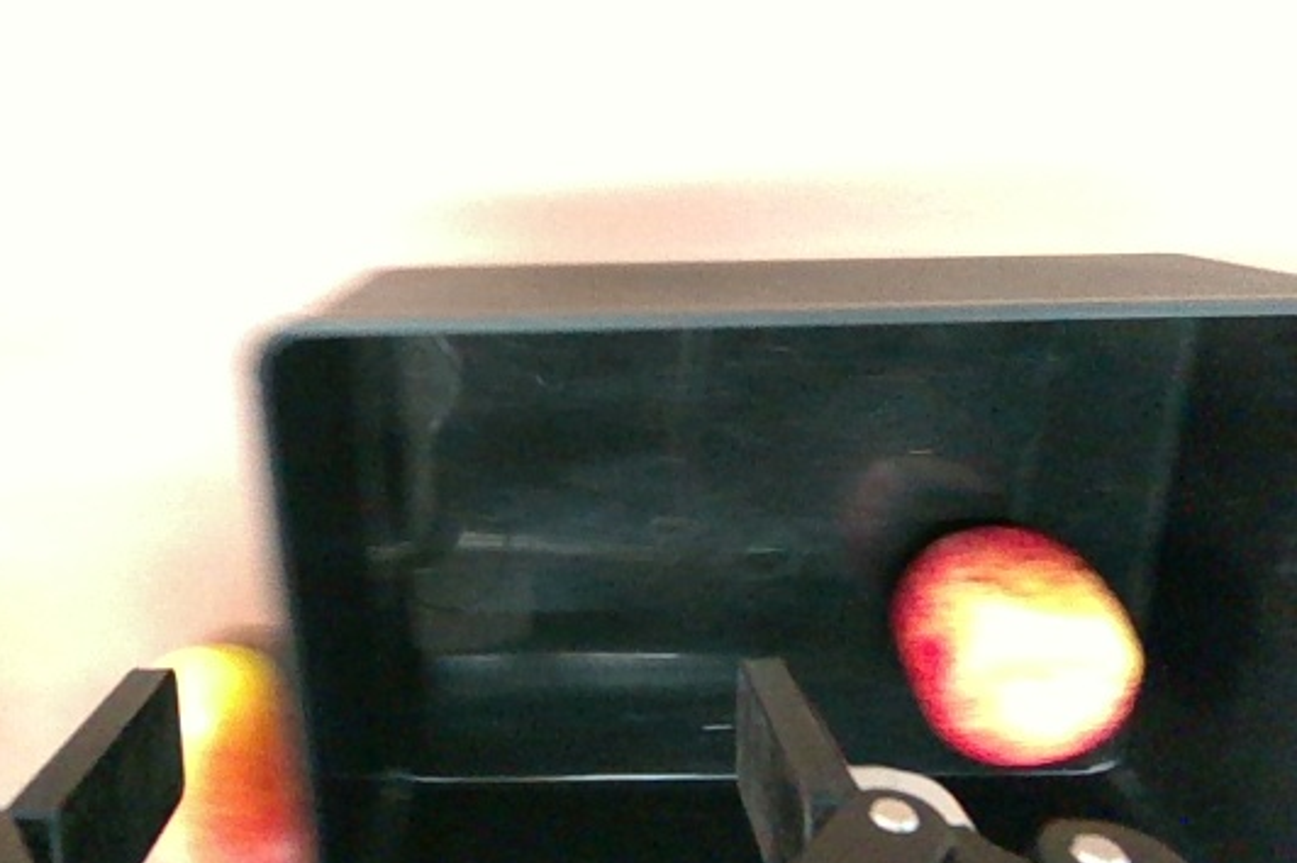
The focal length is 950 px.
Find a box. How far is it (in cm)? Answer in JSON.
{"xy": [574, 488], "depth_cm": 35.7}
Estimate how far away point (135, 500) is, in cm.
36.4
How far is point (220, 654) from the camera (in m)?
0.354
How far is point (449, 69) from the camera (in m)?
0.316
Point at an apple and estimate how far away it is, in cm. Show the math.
Location: (1017, 644)
Endpoints: (914, 694), (1113, 595)
Apparent size = √((1113 − 914)² + (694 − 595)²) = 222 px
Physical size ≈ 7.3 cm
Distance from the camera = focal length × physical size / apparent size = 950 × 7.3 / 222 = 31.2 cm
